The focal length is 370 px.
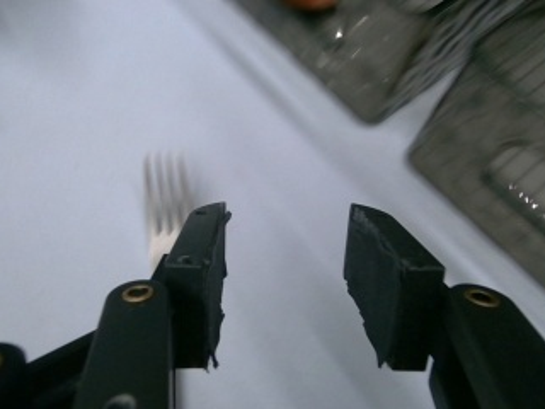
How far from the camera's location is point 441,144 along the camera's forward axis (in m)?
0.18

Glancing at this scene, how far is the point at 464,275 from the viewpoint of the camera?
18.1cm

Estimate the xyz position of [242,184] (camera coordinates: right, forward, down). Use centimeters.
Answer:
(-1.6, 19.8, -1.0)

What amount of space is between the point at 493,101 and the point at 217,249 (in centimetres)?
16.2

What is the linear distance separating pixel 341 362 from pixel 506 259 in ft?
0.31

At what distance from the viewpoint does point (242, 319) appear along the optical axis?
172 millimetres

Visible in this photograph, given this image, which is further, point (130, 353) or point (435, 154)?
point (435, 154)

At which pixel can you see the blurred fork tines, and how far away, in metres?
(167, 200), 0.194 metres

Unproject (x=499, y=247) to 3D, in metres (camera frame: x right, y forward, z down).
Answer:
(0.110, 0.186, 0.021)

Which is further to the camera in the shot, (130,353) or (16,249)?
(16,249)

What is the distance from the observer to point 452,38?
184 mm

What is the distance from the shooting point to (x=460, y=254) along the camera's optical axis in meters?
0.18

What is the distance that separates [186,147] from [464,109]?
14.2cm

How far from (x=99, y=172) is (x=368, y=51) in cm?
15.4

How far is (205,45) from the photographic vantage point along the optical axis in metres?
0.24

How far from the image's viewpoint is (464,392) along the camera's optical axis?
0.207 ft

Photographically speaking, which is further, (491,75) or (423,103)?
(423,103)

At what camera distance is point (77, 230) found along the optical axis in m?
0.19
